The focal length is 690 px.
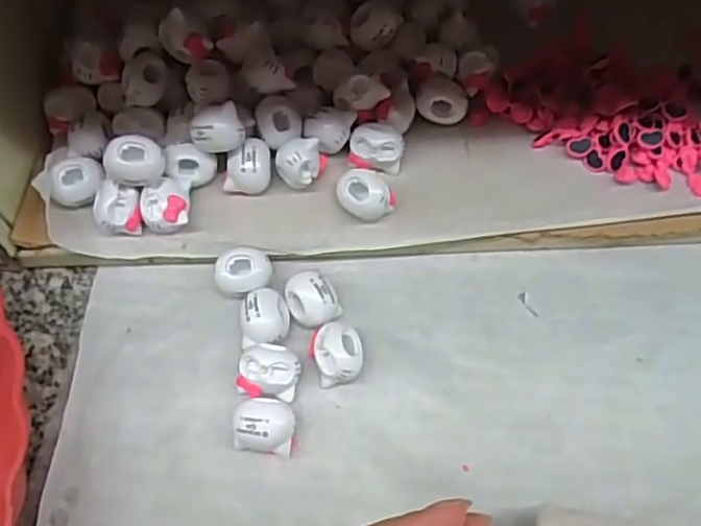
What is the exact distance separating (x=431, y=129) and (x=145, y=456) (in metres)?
0.204

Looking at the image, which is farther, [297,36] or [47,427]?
[297,36]

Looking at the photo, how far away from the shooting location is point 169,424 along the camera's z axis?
29.5 centimetres

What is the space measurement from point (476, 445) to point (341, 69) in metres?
0.189

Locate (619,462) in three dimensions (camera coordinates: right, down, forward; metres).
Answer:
(0.109, 0.081, 0.281)

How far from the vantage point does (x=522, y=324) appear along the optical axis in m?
0.313

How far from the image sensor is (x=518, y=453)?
28.5 centimetres

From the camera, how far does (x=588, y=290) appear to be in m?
0.321

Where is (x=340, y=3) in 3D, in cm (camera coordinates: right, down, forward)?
(-0.5, -14.0, 37.5)

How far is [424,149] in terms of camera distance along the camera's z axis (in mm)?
346

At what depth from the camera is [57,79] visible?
1.182ft

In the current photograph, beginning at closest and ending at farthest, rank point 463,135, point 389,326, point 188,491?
point 188,491 → point 389,326 → point 463,135

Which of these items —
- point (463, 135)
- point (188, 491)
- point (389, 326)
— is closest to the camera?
point (188, 491)

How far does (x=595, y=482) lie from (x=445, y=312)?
0.307 feet

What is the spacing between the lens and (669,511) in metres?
0.272

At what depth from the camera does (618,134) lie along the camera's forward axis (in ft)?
1.083

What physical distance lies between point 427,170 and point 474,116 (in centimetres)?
4.1

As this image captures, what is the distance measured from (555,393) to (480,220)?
0.084m

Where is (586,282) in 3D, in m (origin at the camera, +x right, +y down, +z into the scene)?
(0.110, 0.009, 0.324)

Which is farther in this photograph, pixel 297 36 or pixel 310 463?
pixel 297 36

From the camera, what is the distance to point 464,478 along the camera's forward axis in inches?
11.06

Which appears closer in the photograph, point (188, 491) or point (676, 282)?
point (188, 491)
